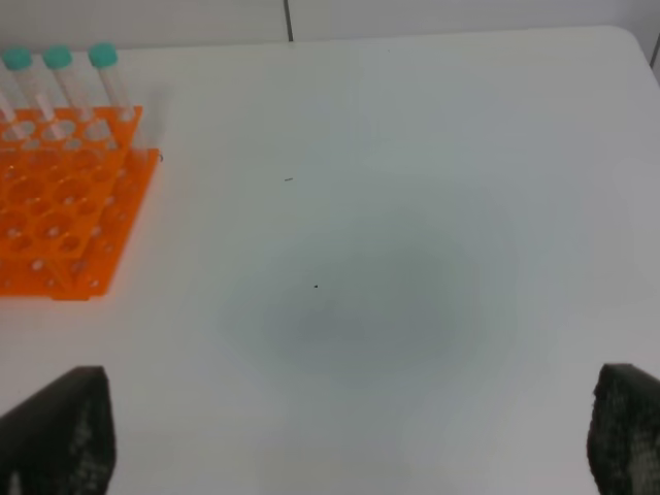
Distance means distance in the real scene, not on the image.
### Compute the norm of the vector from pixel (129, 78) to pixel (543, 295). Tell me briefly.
Going straight from pixel (129, 78) to pixel (543, 295) covers 0.385 m.

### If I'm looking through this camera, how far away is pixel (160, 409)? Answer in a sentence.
Seen from the camera, pixel (160, 409) lies at a depth of 0.338 m.

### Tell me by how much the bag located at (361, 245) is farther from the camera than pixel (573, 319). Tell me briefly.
No bag in view, so I can't say.

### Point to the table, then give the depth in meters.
(413, 155), 0.474 m

